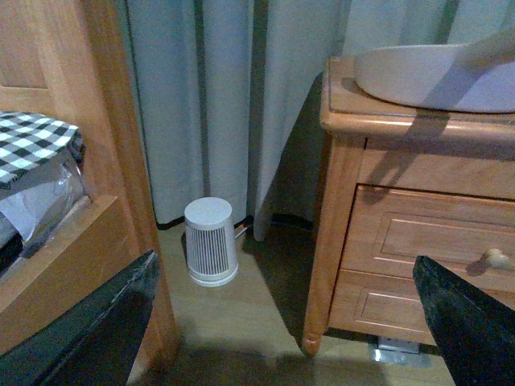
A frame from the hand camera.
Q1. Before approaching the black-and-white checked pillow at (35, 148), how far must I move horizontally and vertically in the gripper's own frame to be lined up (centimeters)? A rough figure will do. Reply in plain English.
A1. The in-plane displacement from the gripper axis to the black-and-white checked pillow at (35, 148) amounts to 21 centimeters left and 4 centimeters down.

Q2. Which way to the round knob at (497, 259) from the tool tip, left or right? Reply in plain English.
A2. From the hand's current position, the round knob at (497, 259) is to the right.

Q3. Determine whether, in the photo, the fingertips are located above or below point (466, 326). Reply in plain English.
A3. The fingertips appear above point (466, 326) in the photo.

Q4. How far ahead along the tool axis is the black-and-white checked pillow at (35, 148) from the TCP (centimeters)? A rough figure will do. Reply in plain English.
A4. The approach-axis offset between the TCP and the black-and-white checked pillow at (35, 148) is 19 centimeters.

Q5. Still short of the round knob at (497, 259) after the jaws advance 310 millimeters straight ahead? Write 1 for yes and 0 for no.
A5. 0

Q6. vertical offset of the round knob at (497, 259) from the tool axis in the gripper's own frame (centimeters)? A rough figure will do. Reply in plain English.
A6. The gripper's vertical error to the round knob at (497, 259), expressed in its own frame, is 21 centimeters down.

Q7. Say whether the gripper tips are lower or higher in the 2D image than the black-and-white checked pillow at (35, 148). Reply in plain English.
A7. The gripper tips are lower in the 2D image.

